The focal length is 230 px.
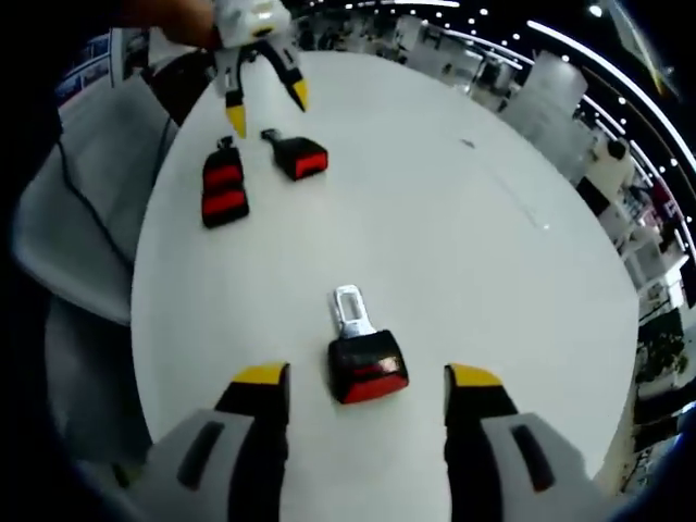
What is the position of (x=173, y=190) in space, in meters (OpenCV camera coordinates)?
(-0.248, -0.103, 0.228)

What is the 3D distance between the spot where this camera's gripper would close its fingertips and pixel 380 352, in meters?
0.019

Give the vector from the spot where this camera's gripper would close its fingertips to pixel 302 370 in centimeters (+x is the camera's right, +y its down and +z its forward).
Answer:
(-4.3, 1.6, 3.1)

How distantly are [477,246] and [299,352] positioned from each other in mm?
231

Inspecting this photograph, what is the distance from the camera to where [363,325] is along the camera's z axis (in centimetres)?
17.1

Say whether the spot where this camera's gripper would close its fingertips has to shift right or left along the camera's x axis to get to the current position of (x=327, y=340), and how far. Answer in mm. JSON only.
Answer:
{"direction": "left", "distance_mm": 25}

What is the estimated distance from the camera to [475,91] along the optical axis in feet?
9.410

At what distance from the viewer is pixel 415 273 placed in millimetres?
217

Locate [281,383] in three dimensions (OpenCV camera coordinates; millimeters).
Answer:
(-32, 50, 87)

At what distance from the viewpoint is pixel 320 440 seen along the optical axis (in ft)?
0.425

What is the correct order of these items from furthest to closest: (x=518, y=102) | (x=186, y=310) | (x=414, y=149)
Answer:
(x=518, y=102) > (x=414, y=149) > (x=186, y=310)

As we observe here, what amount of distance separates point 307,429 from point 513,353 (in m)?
0.208

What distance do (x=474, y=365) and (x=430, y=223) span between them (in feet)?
0.540

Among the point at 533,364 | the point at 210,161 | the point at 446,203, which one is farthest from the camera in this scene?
the point at 446,203

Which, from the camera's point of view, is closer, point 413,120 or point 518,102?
point 413,120

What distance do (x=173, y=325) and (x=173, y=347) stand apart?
0.020m

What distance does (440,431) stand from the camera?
0.142 m

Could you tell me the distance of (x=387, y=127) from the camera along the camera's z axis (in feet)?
1.264

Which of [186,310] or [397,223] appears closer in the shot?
[186,310]

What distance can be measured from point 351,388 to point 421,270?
135mm

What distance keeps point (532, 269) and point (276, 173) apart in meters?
0.369

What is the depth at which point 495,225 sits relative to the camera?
28.3cm

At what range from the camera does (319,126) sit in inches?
13.72

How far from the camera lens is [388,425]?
14.2 cm

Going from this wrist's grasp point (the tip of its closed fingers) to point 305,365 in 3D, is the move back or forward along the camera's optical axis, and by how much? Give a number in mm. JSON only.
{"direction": "forward", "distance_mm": 33}

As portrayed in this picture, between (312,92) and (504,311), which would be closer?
(504,311)

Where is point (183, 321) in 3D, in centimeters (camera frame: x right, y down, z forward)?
(-14.9, 4.7, 15.4)
